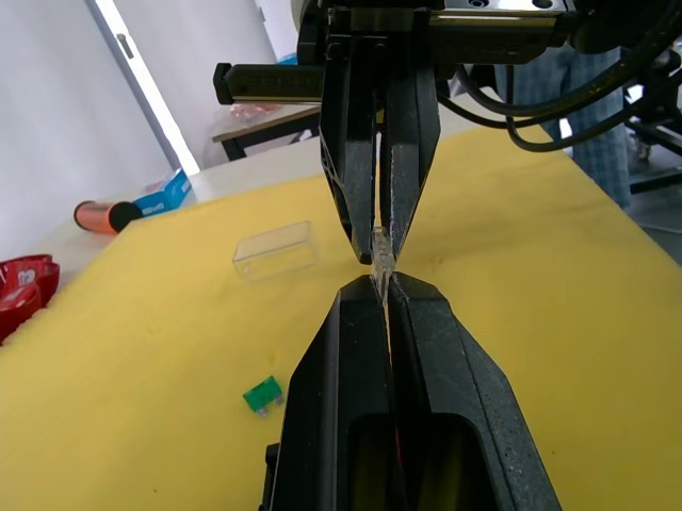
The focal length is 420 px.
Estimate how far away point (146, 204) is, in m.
0.619
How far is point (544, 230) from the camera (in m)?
0.265
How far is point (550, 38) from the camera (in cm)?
13.3
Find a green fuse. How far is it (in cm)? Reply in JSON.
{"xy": [263, 397], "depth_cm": 21.9}
